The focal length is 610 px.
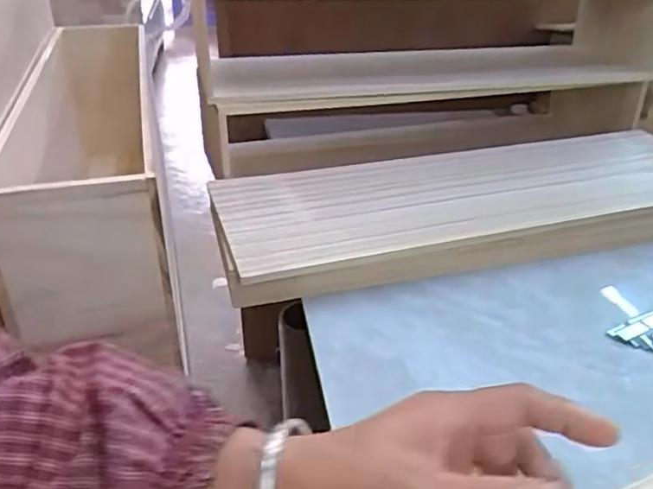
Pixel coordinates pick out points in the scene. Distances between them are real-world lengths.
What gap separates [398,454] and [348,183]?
44.9cm

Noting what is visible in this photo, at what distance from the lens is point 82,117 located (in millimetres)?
879

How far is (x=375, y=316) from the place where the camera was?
1.809 feet

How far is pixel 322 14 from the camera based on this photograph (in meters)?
0.739

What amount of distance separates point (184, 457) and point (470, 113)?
0.912 m

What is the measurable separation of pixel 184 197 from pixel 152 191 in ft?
6.683

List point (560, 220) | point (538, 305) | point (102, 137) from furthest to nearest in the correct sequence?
1. point (102, 137)
2. point (560, 220)
3. point (538, 305)

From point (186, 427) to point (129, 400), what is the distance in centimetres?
2.8

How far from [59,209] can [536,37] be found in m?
0.897

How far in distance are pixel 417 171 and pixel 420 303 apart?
0.648ft

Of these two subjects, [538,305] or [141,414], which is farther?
[538,305]

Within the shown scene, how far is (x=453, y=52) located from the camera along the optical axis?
94.4 centimetres

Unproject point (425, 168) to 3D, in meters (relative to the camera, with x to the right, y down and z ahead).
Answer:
(0.118, -0.091, 0.717)

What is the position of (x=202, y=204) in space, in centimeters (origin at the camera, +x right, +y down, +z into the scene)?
(-46.3, -15.1, 231.7)

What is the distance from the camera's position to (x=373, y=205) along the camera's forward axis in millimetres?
634

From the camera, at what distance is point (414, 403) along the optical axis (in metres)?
0.269

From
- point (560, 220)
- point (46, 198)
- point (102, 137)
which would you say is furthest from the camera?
point (102, 137)

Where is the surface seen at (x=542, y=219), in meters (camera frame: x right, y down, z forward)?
(0.226, -0.027, 0.627)

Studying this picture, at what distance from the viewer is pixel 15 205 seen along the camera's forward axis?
16.55 inches

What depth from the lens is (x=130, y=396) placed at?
26.8cm

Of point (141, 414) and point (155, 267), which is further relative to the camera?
point (155, 267)

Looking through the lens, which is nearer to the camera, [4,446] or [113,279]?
[4,446]

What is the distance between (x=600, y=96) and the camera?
3.095 feet
